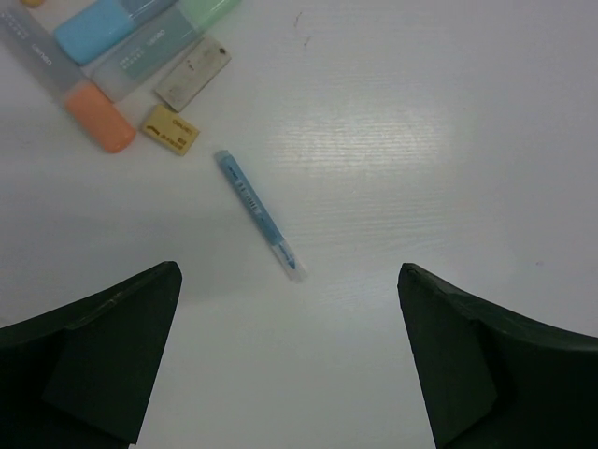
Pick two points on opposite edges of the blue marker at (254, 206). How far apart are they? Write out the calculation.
True size ≈ 12.0 cm
Opposite edges: (219, 151), (301, 279)
Size in the image = √((301 − 219)² + (279 − 151)²) = 152 px
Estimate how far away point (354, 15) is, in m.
0.268
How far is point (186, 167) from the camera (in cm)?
26.5
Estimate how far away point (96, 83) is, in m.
0.233
